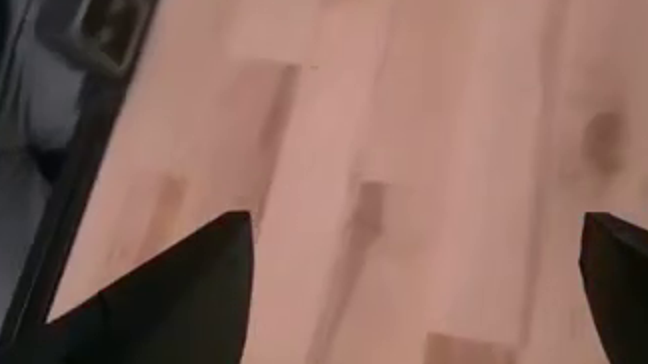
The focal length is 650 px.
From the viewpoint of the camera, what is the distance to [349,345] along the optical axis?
0.293 meters

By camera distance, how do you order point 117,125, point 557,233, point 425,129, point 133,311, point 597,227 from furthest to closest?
point 117,125, point 425,129, point 557,233, point 597,227, point 133,311

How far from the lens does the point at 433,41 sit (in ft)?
1.075

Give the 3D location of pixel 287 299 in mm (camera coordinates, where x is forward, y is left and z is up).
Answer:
(304, 16, -52)

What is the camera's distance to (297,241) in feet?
1.022

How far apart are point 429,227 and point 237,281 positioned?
0.699ft

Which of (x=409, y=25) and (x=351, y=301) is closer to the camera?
(x=351, y=301)

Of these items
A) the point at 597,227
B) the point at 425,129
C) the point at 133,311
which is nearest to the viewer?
the point at 133,311

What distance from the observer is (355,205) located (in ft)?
1.021

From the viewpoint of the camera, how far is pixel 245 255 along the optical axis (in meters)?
0.101

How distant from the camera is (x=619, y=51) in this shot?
30.7 centimetres

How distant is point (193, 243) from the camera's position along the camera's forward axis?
0.096m

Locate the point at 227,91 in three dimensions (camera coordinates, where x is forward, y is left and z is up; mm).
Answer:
(342, 50, 48)

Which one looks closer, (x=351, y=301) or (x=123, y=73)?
(x=351, y=301)

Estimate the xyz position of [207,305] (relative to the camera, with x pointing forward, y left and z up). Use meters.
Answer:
(0.085, 0.015, -0.015)

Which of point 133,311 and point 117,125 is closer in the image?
point 133,311

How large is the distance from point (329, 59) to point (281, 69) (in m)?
0.026

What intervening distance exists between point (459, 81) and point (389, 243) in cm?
8.8

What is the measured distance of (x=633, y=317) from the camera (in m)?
0.089

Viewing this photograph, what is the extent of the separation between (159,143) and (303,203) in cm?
8.4

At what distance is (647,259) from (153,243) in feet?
0.889

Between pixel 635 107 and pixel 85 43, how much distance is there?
26.5 centimetres

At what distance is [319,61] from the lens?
0.337 metres
